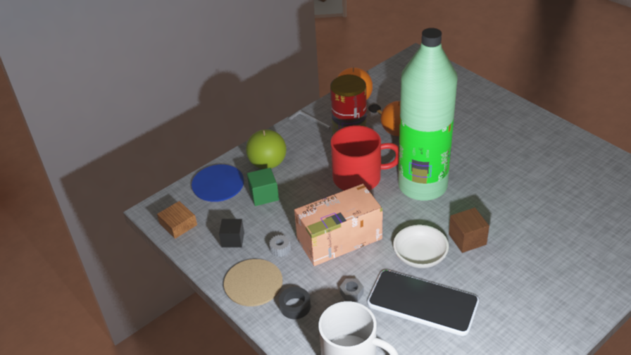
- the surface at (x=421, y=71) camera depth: 1.16 m
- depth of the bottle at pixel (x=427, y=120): 1.21 m
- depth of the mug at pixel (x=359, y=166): 1.31 m
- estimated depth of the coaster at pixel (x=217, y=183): 1.38 m
